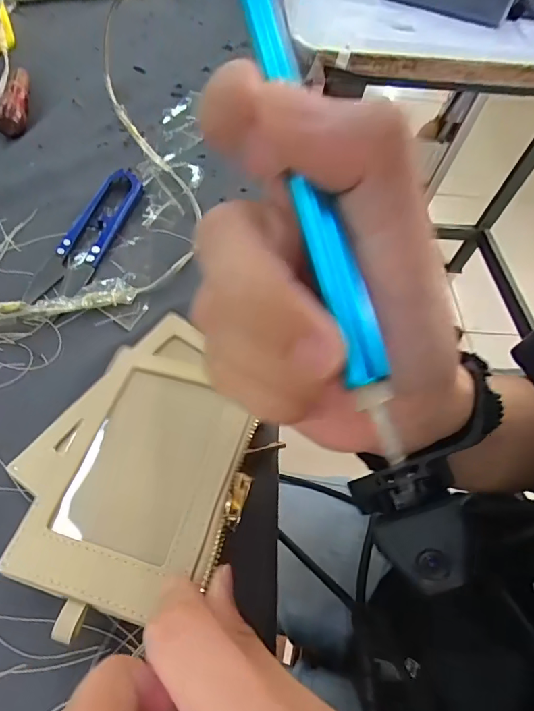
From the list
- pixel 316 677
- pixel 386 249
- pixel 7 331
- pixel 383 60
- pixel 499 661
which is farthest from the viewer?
pixel 383 60

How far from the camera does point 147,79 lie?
1.195 feet

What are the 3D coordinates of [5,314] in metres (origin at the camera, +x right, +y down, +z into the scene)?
(-0.134, -0.020, 0.220)

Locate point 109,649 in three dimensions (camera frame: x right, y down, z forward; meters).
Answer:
(-0.057, 0.107, 0.145)

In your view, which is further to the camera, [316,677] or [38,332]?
[316,677]

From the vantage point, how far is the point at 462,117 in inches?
52.99

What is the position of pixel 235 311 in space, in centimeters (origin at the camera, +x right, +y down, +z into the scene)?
(-0.8, -0.9, 10.4)

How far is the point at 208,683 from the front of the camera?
90 mm

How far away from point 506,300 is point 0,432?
1430mm

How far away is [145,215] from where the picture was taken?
0.917 feet

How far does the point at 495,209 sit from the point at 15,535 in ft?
4.808

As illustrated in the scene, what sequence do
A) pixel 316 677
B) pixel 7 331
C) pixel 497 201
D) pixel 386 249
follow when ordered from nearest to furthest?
pixel 386 249, pixel 7 331, pixel 316 677, pixel 497 201

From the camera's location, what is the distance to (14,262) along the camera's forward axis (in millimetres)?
245

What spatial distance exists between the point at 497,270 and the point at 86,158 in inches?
52.05

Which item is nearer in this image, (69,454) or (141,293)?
(69,454)

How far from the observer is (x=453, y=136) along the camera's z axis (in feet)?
4.614

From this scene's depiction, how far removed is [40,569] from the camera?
14.3 centimetres

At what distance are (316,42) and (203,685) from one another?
1.690 ft

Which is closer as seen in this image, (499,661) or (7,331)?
(7,331)

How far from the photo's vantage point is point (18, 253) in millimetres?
250

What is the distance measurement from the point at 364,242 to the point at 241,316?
0.035m

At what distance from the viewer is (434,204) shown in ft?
6.017

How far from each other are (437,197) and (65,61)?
1.656m
